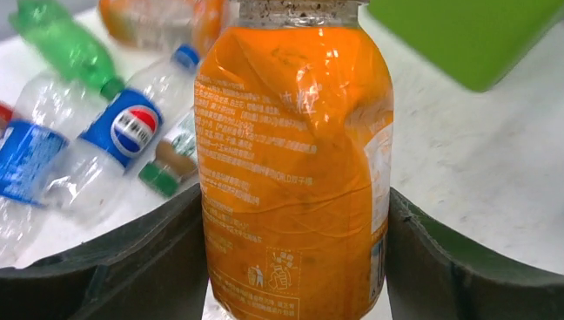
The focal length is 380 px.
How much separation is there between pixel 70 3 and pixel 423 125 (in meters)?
0.497

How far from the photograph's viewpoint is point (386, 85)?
0.100m

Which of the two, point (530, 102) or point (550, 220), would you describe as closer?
point (550, 220)

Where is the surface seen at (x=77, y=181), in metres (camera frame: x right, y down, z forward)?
(-0.210, 0.022, 0.404)

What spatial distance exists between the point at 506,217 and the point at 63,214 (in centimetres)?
49.1

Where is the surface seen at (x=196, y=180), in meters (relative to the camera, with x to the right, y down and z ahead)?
(-0.095, 0.023, 0.430)

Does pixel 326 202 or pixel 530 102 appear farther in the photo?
pixel 530 102

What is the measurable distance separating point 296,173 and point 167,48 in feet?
1.449

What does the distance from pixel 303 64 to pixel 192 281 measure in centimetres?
7.4

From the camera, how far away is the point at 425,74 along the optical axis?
515 mm

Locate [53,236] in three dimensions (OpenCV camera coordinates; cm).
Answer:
(-23.1, 7.7, 39.9)

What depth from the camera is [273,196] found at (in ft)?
0.318

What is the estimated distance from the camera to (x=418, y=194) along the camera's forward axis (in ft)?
1.425

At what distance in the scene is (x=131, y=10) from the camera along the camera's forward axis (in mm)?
452

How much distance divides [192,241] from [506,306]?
0.089 meters

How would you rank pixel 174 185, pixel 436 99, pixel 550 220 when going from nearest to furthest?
pixel 174 185 → pixel 550 220 → pixel 436 99

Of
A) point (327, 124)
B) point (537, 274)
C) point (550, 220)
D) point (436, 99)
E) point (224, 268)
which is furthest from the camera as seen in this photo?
point (436, 99)

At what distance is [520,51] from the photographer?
41.8cm

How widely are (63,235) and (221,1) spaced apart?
0.321 meters

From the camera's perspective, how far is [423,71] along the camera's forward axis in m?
0.517

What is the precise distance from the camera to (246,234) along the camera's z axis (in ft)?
0.339

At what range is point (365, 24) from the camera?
551mm

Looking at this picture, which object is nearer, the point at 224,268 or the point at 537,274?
the point at 537,274
